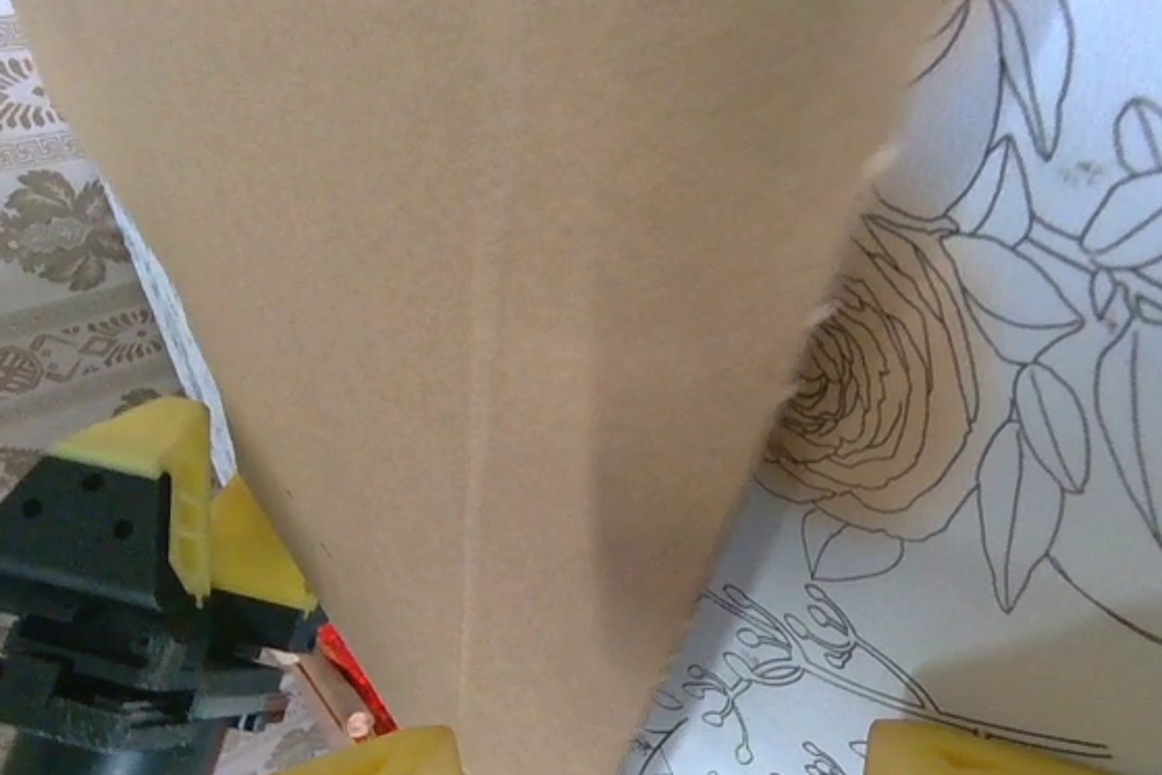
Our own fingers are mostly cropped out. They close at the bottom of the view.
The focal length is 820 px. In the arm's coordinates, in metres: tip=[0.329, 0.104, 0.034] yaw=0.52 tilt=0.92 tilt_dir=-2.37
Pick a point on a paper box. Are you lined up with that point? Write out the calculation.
Paper box: pixel (506, 269)
Spot straight below the gripper: (806, 664)
Gap right in the picture ≈ -0.050 m
Gap up in the picture ≈ 0.040 m
Picture right, in the arm's axes = (cos(yaw), sin(yaw)) = (cos(0.52), sin(0.52)) = (0.868, 0.497)
Picture up, in the arm's axes = (-sin(yaw), cos(yaw)) = (-0.497, 0.868)
Move = gap right * picture right + gap up * picture up = -0.050 * (0.868, 0.497) + 0.040 * (-0.497, 0.868) = (-0.063, 0.010) m
New position = tip + move = (0.329, 0.104) + (-0.063, 0.010) = (0.266, 0.114) m
Distance to move = sqrt((-0.063)^2 + 0.010^2) = 0.064 m
Lined up (within 0.02 m)? 0.064 >= 0.02, so no
